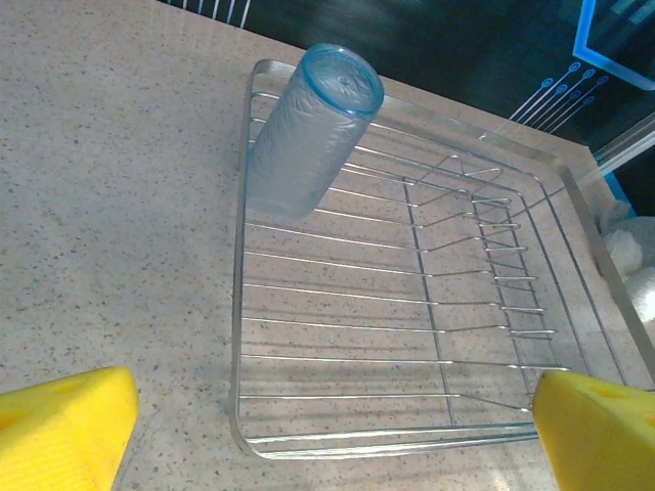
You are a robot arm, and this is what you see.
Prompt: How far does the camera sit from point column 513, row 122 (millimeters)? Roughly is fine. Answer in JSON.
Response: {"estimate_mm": 733}

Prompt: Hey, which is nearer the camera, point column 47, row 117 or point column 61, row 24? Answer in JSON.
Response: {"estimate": "point column 47, row 117"}

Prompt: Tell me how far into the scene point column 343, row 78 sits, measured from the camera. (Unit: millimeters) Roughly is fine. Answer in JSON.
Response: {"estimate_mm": 282}

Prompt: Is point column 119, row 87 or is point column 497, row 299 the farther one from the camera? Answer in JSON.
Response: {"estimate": "point column 497, row 299"}

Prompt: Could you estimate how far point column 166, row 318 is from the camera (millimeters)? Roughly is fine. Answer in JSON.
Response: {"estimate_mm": 315}

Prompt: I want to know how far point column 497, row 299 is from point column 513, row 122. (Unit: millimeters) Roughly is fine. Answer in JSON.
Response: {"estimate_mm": 407}

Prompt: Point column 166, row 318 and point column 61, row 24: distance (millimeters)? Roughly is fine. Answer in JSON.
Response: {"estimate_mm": 337}

